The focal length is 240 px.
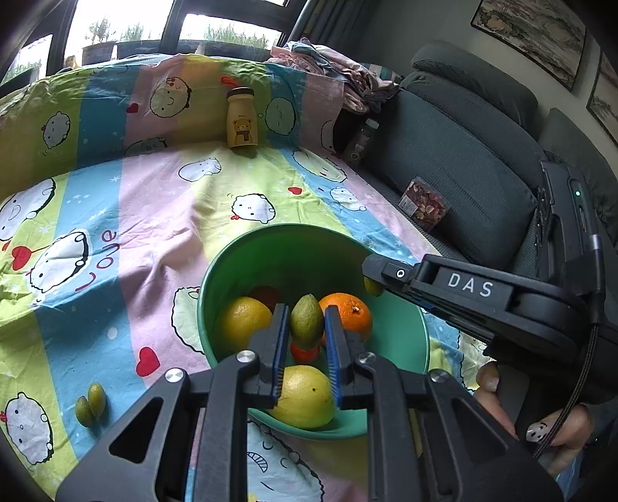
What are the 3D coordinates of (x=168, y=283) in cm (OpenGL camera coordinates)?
(-13.6, -3.0, -19.9)

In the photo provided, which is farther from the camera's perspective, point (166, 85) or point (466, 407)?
point (166, 85)

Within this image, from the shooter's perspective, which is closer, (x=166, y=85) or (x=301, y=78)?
(x=166, y=85)

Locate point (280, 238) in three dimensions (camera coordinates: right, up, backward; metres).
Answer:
(-0.031, 0.015, -0.244)

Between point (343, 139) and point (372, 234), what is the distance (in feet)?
1.353

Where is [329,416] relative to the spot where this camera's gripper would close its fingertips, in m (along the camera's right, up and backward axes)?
(0.015, -0.091, -0.020)

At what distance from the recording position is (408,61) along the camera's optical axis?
0.811m

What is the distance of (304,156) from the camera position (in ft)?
1.928

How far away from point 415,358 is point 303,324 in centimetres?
14.4

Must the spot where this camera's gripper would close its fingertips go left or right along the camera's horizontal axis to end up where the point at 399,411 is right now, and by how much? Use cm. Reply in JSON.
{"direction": "right", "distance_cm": 2.5}

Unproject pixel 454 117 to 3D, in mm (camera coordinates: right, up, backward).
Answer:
(509, 476, -616)

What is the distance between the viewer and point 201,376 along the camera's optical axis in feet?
0.233

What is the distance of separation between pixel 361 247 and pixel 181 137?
1.457 feet

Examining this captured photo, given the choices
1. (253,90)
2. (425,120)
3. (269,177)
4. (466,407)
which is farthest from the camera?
(425,120)

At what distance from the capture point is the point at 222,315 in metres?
0.183

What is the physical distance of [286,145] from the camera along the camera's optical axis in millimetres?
586

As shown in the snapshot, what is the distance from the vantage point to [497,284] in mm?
64

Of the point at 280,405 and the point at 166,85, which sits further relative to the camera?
the point at 166,85

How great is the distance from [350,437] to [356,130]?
2.447ft

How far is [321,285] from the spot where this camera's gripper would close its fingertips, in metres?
0.158

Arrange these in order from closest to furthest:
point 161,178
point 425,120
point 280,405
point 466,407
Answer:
point 466,407, point 280,405, point 161,178, point 425,120

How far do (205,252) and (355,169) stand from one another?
1.838 feet

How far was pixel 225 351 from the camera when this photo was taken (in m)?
0.173

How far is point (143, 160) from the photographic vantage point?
1.100 ft

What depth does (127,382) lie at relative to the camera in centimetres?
13.7

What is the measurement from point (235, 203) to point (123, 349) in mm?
260

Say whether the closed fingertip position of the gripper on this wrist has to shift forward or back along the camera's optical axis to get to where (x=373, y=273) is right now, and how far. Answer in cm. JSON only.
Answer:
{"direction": "forward", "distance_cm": 2.5}
